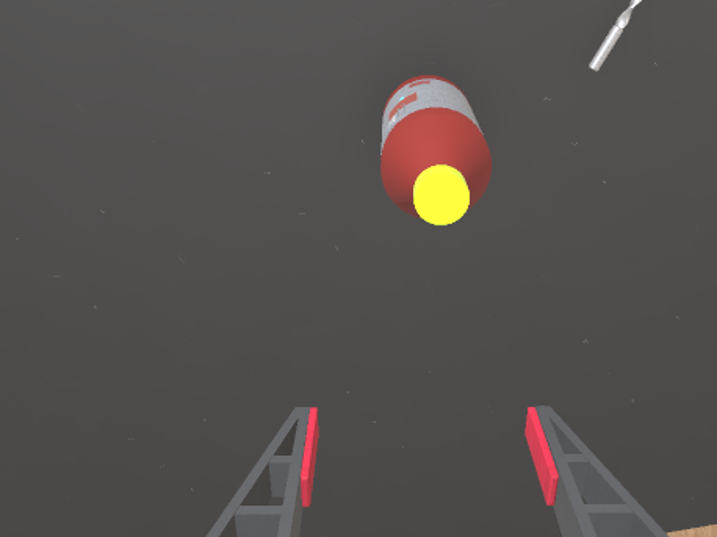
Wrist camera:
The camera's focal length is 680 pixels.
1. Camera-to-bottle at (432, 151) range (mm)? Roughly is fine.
383 mm
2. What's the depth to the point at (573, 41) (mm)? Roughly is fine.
488 mm
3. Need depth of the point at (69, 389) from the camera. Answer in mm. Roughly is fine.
646 mm
